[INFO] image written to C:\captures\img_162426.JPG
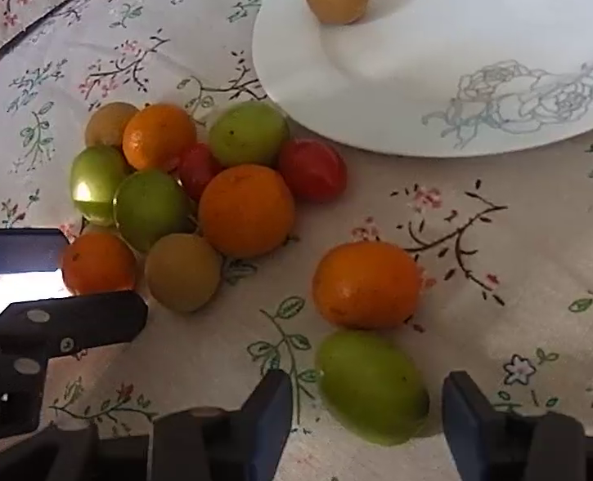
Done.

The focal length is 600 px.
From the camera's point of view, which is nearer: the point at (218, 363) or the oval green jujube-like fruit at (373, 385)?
The closer one is the oval green jujube-like fruit at (373, 385).
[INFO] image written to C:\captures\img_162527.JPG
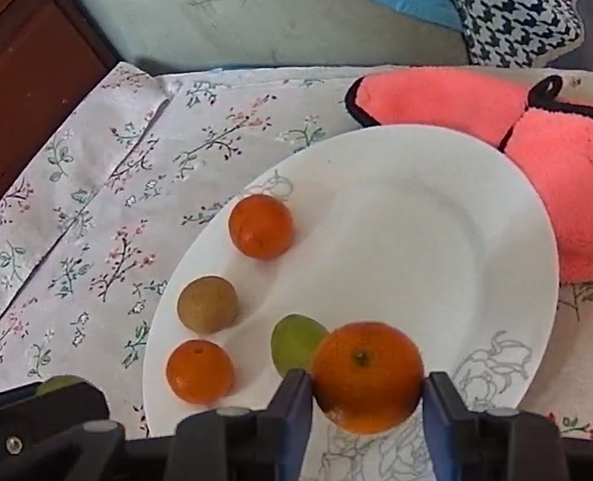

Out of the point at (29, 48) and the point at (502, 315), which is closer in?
That would be the point at (502, 315).
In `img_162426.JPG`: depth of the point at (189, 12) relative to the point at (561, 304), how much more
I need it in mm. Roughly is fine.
153 mm, approximately.
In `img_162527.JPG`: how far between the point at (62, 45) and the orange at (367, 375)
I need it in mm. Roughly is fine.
Roughly 468 mm in a straight line.
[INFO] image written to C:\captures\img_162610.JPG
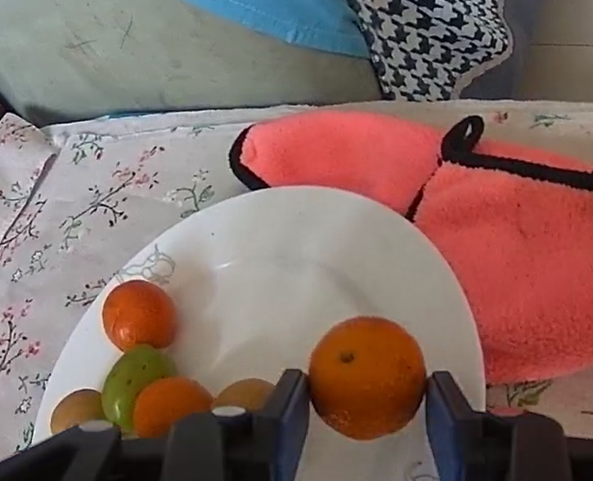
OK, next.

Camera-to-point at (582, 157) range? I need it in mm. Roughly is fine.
That's 226 mm.
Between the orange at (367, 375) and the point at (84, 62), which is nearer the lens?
The orange at (367, 375) is nearer the lens.
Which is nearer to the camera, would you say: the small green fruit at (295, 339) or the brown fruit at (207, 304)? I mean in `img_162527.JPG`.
It's the small green fruit.
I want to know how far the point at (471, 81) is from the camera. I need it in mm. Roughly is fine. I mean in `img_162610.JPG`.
Roughly 467 mm from the viewpoint.
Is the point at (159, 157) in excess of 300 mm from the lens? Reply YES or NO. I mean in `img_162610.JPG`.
YES.
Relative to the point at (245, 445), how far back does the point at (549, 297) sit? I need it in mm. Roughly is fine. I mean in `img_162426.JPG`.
Depth difference is 78 mm.
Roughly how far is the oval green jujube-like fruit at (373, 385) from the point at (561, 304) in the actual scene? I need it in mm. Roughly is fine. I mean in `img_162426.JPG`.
Just about 71 mm.
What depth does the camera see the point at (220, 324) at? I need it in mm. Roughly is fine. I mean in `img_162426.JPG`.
It's about 210 mm away.
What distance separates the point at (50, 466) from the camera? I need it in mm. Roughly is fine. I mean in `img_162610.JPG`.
Somewhere near 81 mm.
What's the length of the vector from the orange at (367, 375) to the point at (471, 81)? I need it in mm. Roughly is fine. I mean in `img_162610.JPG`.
Around 389 mm.
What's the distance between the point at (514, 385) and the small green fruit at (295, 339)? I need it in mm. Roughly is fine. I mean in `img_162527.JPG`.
90 mm
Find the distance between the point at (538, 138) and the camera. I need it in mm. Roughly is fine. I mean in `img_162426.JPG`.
About 183 mm.
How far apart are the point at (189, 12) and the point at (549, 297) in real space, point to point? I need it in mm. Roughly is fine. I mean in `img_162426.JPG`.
My estimate is 252 mm.
